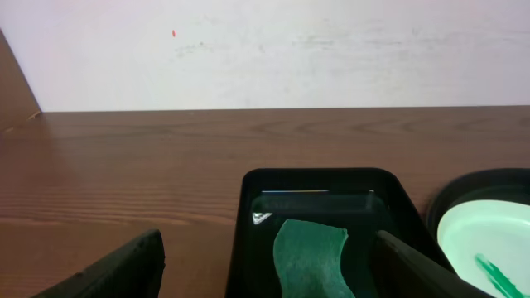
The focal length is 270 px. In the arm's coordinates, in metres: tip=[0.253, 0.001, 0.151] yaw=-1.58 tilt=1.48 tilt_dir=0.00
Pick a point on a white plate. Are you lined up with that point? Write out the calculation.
White plate: at (484, 226)
Where the gripper would land if lowered straight down: below the picture
Offset right in the picture ≈ 0.241 m
Offset up in the picture ≈ 0.147 m
Picture right, in the arm's axes = (cos(yaw), sin(yaw)) = (cos(-1.58), sin(-1.58)) = (-0.009, -1.000)
Picture up, in the arm's axes = (-sin(yaw), cos(yaw)) = (1.000, -0.009)
Move = offset right × picture right + offset up × picture up = 0.241 × (-0.009, -1.000) + 0.147 × (1.000, -0.009) = (0.145, -0.242) m
Target = tip + move = (0.253, 0.001) + (0.145, -0.242) = (0.398, -0.241) m
Distance to move = √(0.145² + (-0.242)²) = 0.282 m
Lined up (within 0.02 m)? 0.282 ≥ 0.02, so no
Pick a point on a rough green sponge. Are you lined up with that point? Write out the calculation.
Rough green sponge: at (308, 241)
Where the gripper would land if lowered straight down: below the picture
Offset right in the picture ≈ 0.038 m
Offset up in the picture ≈ 0.111 m
Picture right, in the arm's axes = (cos(yaw), sin(yaw)) = (cos(-1.58), sin(-1.58)) = (-0.009, -1.000)
Picture up, in the arm's axes = (-sin(yaw), cos(yaw)) = (1.000, -0.009)
Move = offset right × picture right + offset up × picture up = 0.038 × (-0.009, -1.000) + 0.111 × (1.000, -0.009) = (0.111, -0.039) m
Target = tip + move = (0.253, 0.001) + (0.111, -0.039) = (0.364, -0.038) m
Distance to move = √(0.111² + (-0.039)²) = 0.118 m
Lined up (within 0.02 m)? 0.118 ≥ 0.02, so no
